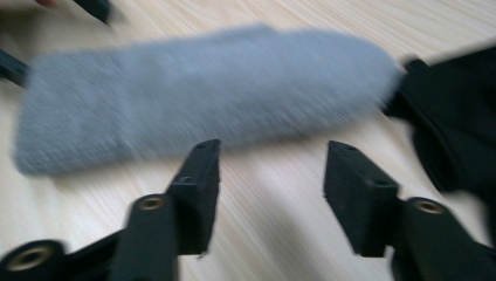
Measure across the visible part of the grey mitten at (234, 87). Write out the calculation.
Physical span ≈ 22.8 cm
Edge pixels: (18, 119), (397, 64)
Span in pixels = √((397 - 18)² + (119 - 64)²) = 383 px
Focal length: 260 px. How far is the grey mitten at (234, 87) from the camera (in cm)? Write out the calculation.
Depth = focal length × physical span / span in pixels = 260 × 22.8 / 383 = 15.5 cm
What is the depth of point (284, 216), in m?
0.138
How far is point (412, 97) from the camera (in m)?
0.152
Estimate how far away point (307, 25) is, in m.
0.215
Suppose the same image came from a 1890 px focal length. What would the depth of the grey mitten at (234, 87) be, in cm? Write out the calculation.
Depth = focal length × physical span / span in pixels = 1890 × 22.8 / 383 = 112.5 cm
